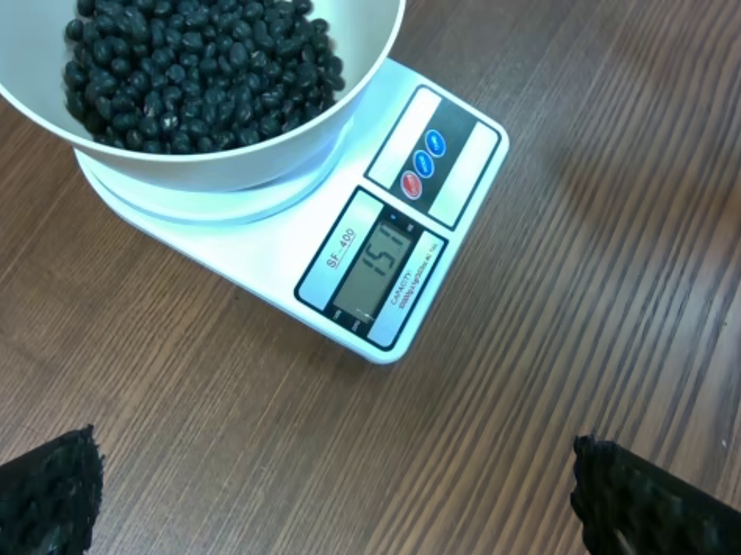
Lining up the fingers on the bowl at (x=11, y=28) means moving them 13.1 cm left and 7.5 cm up.
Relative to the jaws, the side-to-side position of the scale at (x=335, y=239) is 0.6 cm left.
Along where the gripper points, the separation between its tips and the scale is 16.7 cm.
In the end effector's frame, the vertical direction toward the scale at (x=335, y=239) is down.
